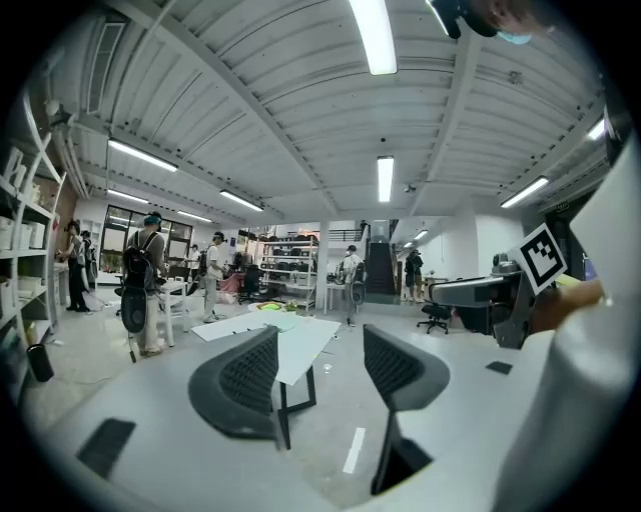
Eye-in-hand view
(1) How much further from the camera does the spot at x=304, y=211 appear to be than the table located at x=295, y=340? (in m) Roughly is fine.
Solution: 3.7 m
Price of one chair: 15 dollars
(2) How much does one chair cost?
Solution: One chair costs 15 dollars.
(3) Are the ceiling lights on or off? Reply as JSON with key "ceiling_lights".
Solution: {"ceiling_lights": "on"}
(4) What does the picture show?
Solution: A wide fisheye view of a large indoor workspace with tables, dark chairs, shelves and several people standing around.
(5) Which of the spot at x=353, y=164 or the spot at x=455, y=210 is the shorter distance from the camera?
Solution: the spot at x=353, y=164
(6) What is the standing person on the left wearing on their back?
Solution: The person has a dark backpack on their back.
